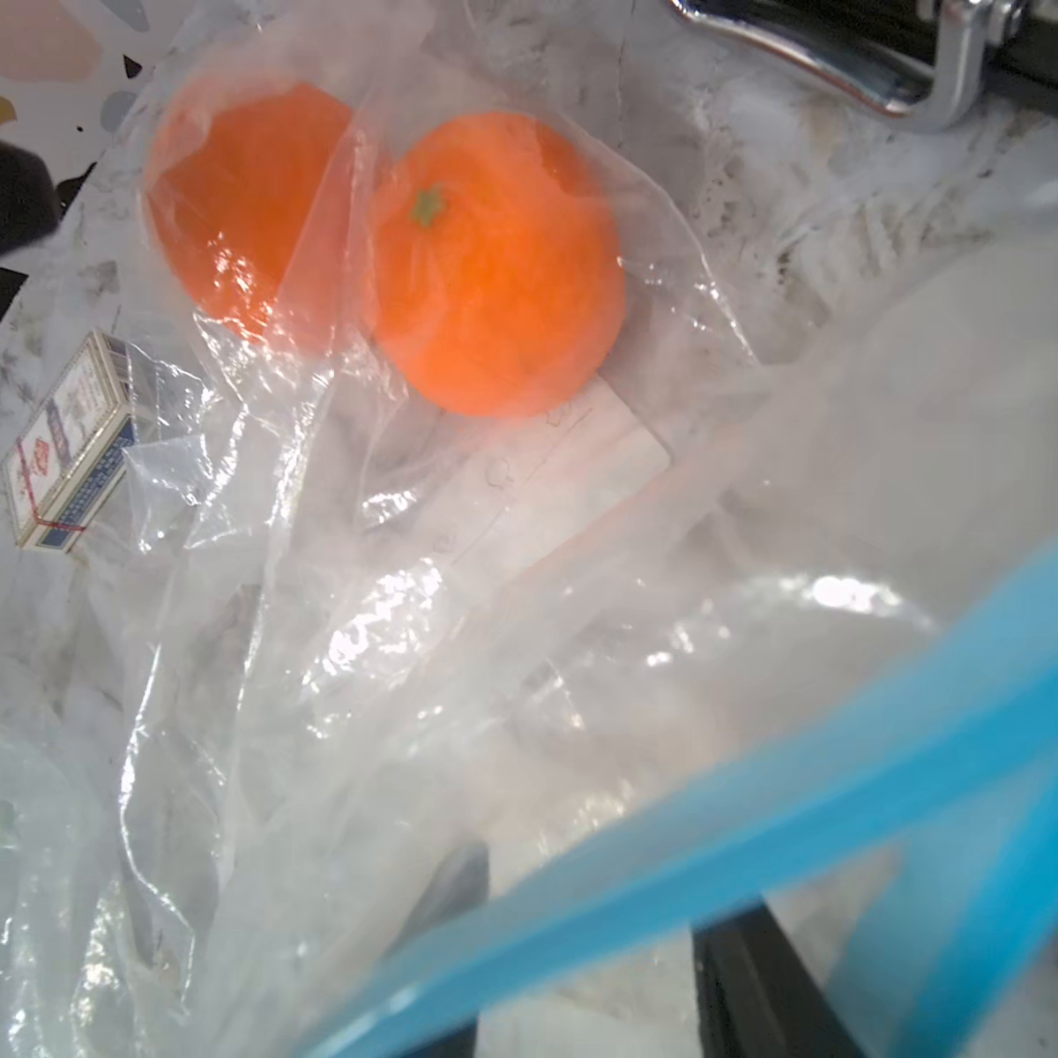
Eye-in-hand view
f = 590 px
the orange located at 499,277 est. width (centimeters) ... 7.0
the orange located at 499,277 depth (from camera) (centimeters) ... 15.1
